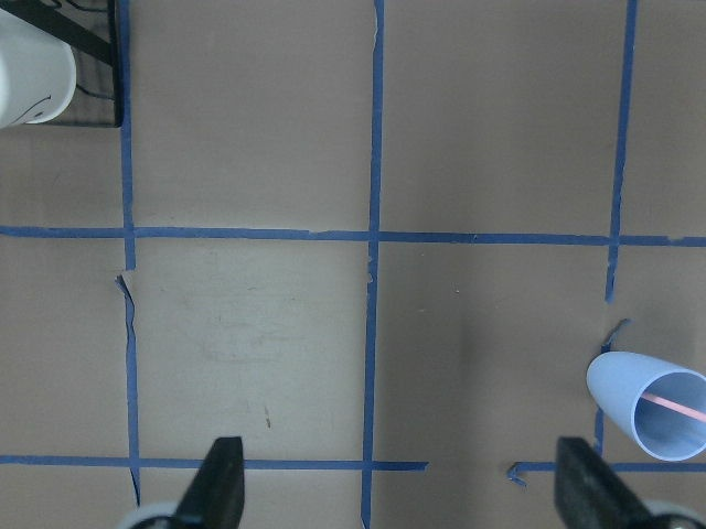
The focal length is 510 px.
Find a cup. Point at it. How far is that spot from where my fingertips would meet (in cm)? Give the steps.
Where the fingertips would meet: pixel (395, 449), depth: about 16.0 cm
Cup: pixel (619, 377), depth: about 46.3 cm
Ahead = object depth - fingertip depth = 46.3 - 16.0 = 30.3 cm
Right of the fingertips: about 22.6 cm
Down from the fingertips: about 4.3 cm
Straight-line distance = sqrt(ahead^2 + right^2 + down^2) = sqrt(30.3^2 + 22.6^2 + 4.3^2) = 38.0 cm
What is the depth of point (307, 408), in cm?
52.6
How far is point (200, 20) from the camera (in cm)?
48.3
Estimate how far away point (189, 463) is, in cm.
53.0
